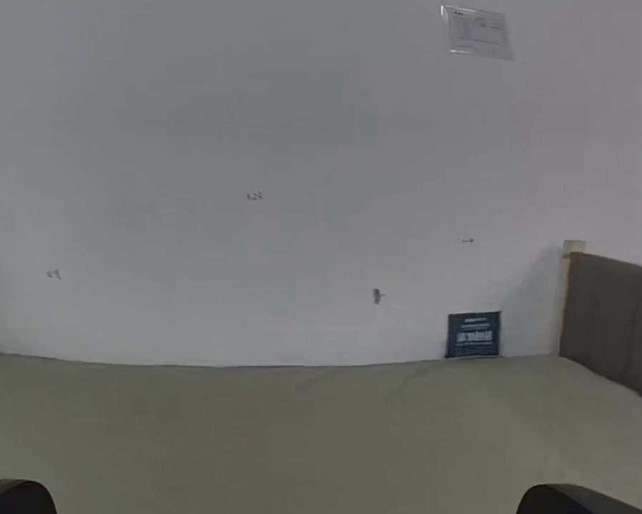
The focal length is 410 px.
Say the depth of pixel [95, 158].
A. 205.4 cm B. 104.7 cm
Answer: B.
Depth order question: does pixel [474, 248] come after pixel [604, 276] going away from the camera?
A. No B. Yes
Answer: B.
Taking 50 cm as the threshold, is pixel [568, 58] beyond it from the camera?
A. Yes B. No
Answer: A.
